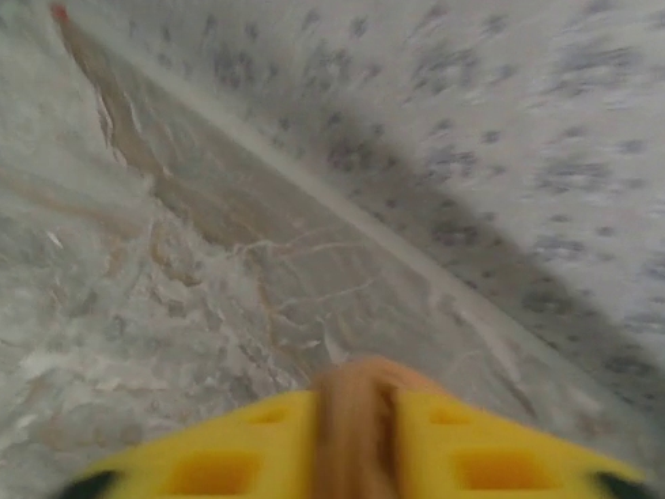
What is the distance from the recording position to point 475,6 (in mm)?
289

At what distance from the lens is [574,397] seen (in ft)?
1.714

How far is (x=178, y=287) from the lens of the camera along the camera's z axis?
15.06 inches

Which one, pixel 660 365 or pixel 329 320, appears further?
pixel 660 365

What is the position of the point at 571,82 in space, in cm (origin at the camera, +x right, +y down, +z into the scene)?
(14.0, -9.8, 30.2)

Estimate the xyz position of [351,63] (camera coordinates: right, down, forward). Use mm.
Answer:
(13, -128, 359)

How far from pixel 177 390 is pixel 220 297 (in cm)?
7.1

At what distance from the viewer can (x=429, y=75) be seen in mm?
341

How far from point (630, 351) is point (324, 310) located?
0.298 m

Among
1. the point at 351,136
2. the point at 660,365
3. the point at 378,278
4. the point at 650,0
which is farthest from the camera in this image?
the point at 660,365

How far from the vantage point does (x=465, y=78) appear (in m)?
0.331

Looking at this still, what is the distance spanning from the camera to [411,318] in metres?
0.463

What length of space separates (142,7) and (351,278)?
26.9cm

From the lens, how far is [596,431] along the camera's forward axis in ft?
1.713

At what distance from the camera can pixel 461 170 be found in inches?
15.69

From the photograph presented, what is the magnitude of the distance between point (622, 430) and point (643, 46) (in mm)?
417

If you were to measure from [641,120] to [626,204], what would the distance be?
2.91 inches

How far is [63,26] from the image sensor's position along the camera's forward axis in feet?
1.310

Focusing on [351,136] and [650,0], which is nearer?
[650,0]

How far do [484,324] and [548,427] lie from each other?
0.112 metres

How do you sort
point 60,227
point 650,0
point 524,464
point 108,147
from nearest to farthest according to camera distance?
1. point 524,464
2. point 650,0
3. point 60,227
4. point 108,147

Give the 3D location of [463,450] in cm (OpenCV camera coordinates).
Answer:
(1.7, 2.6, 7.1)

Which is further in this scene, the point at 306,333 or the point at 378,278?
the point at 378,278
